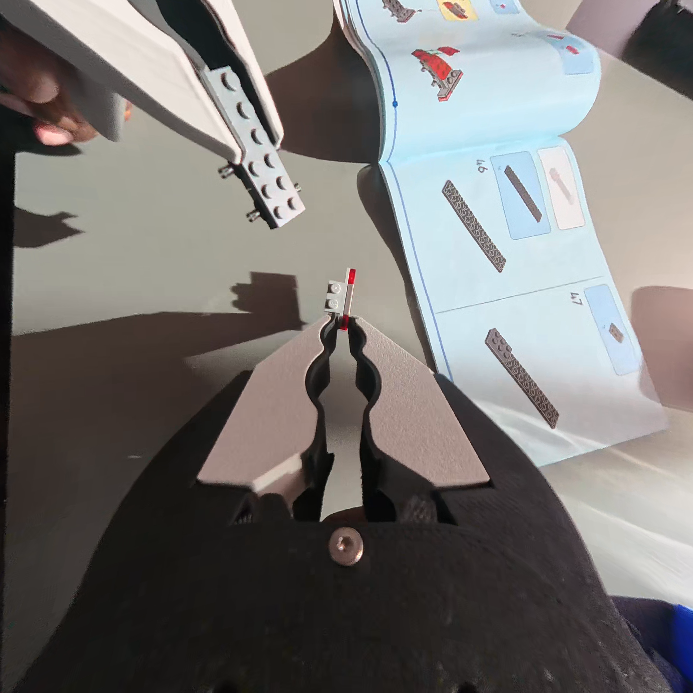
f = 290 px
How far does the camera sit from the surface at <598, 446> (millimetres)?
The depth is 165 millimetres.
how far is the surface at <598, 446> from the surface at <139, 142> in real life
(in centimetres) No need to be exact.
32 centimetres or so.
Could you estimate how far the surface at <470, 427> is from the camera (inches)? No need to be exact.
Looks like 3 inches.
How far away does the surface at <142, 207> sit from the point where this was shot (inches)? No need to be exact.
The depth is 7 inches.
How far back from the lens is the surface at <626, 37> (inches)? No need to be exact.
Estimated at 9 inches.
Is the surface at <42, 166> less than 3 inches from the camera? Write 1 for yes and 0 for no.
0
